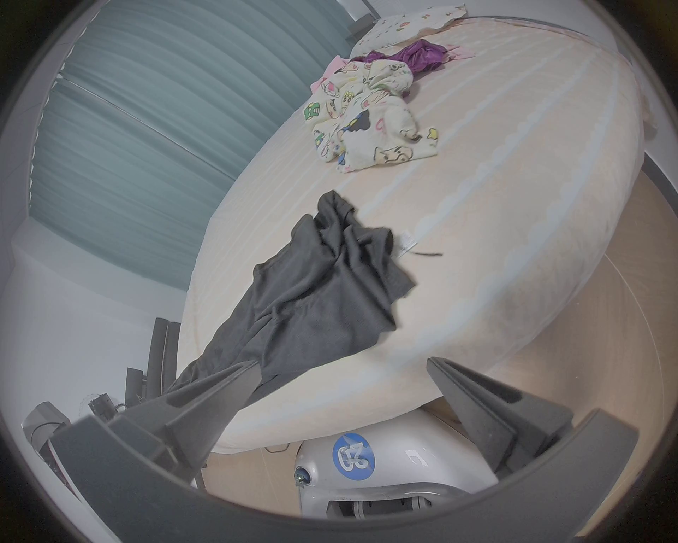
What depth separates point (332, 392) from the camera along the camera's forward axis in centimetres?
15.4

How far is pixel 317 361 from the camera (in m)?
0.157

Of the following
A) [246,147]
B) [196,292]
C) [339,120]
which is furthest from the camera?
[246,147]

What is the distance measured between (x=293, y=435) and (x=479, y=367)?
230mm

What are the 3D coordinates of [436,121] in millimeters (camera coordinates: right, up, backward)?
(136, 209, -190)

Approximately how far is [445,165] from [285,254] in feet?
0.738

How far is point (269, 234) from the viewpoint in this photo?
35.5cm

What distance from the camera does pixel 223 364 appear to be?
10.58 inches

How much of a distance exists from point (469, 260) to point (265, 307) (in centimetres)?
23.6

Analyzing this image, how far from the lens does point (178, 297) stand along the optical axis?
1846 mm

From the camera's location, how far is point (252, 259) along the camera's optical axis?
1.198ft

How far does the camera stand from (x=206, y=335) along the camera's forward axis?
1.345 feet

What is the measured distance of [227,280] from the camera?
425 millimetres

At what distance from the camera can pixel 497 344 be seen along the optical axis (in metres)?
0.104

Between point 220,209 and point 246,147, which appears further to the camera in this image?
point 246,147

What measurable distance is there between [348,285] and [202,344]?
0.501m

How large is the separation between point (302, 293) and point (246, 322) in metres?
0.129

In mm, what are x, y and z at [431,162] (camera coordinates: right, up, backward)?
(105, 124, -174)

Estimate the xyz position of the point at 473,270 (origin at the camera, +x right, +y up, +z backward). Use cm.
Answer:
(10.0, 0.1, -11.8)

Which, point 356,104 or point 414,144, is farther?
point 356,104

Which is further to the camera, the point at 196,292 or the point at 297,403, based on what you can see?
the point at 196,292

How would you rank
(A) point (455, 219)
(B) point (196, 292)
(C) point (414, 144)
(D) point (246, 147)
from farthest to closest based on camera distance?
1. (D) point (246, 147)
2. (B) point (196, 292)
3. (C) point (414, 144)
4. (A) point (455, 219)

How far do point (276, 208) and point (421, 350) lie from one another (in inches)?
15.10
